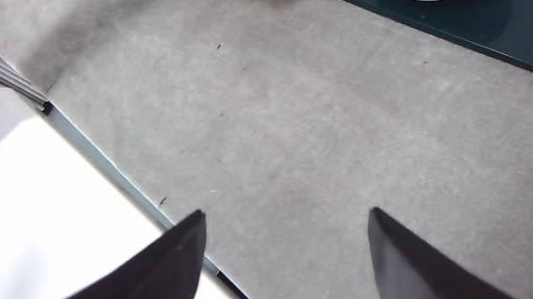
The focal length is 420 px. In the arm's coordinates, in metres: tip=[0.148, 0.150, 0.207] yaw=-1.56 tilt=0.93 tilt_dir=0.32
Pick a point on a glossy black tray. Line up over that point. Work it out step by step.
Glossy black tray: pixel (516, 18)
Where the gripper would land: (392, 293)
Gap right in the picture ≈ 0.116 m
Gap up in the picture ≈ 0.190 m
Picture right, in the arm's axes = (cos(yaw), sin(yaw)) = (cos(-1.56), sin(-1.56)) = (0.011, -1.000)
Picture up, in the arm's axes = (-sin(yaw), cos(yaw)) = (1.000, 0.011)
Move = gap right × picture right + gap up × picture up = 0.116 × (0.011, -1.000) + 0.190 × (1.000, 0.011) = (0.191, -0.114) m
Goal = tip + move = (0.148, 0.150) + (0.191, -0.114) = (0.339, 0.036) m
Distance to move = √(0.191² + (-0.114)²) = 0.222 m
Lined up to begin with (within 0.02 m)? 0.222 ≥ 0.02, so no
